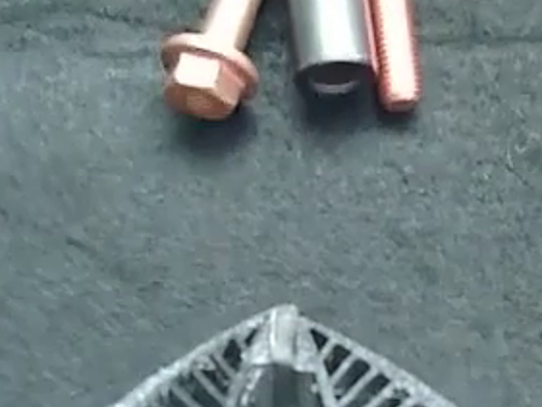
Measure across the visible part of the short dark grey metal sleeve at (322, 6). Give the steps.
True size ≈ 1.8 cm
Endpoints: (290, 10), (365, 1)
Size in the image = √((365 − 290)² + (10 − 1)²) = 76 px
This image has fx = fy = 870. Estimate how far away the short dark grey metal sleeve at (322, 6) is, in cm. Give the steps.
Distance from the camera = focal length × true size / size in the image = 870 × 1.8 / 76 = 20.6 cm
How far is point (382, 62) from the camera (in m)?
0.207
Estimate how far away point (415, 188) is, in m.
0.202
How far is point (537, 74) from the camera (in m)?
0.215
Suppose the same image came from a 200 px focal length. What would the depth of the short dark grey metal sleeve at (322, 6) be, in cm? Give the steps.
Distance from the camera = focal length × true size / size in the image = 200 × 1.8 / 76 = 4.7 cm
